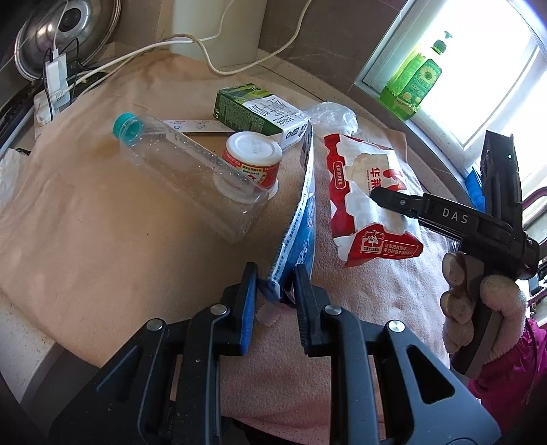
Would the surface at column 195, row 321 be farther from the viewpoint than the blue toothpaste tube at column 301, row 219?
No.
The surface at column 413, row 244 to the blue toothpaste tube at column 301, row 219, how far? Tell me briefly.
Around 109 mm.
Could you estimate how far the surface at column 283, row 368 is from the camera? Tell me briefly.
Approximately 128 mm.
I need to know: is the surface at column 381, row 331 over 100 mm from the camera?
No.
